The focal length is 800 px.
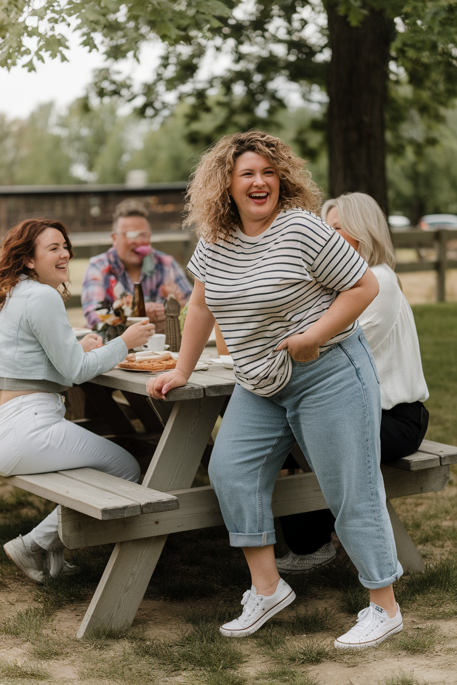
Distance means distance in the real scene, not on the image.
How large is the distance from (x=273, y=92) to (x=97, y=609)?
9474 mm

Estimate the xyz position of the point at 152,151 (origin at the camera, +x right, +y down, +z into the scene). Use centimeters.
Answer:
(-613, -1537, 6412)

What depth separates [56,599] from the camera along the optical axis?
3301 millimetres

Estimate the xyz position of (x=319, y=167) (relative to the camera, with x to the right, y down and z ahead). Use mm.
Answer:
(4860, -9350, 42469)

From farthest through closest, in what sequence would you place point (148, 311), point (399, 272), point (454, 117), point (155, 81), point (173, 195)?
point (454, 117) > point (173, 195) > point (399, 272) > point (155, 81) > point (148, 311)

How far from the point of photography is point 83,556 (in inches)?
153

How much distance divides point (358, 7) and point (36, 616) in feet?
17.3

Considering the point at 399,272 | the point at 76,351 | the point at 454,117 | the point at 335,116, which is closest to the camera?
the point at 76,351

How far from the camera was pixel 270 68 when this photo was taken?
1022cm

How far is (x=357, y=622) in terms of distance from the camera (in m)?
2.84

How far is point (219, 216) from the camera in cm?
281

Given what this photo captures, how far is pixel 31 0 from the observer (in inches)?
195

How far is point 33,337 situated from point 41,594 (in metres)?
1.10

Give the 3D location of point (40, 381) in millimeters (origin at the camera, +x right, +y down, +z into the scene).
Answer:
(-771, 161, 3275)

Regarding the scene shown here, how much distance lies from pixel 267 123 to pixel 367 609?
32.5 ft

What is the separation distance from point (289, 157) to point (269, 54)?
8149 millimetres

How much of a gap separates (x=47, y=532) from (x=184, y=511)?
0.68m

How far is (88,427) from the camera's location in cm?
500

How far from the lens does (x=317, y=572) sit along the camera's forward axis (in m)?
3.61

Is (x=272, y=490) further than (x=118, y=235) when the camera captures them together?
No

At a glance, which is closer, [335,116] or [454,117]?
[335,116]

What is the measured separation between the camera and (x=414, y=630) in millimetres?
2924

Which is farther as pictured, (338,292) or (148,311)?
(148,311)
